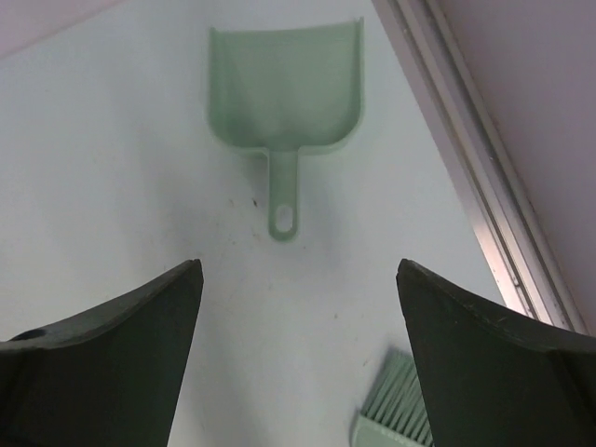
### Do I correct left or right to get aligned with the green dustpan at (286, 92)?
Left.

### lateral delta fingertips to the green brush
Use cm.
Right: 8.1 cm.

### Along the approach axis only, how far from the fingertips to the green dustpan, in cm?
23.3 cm.

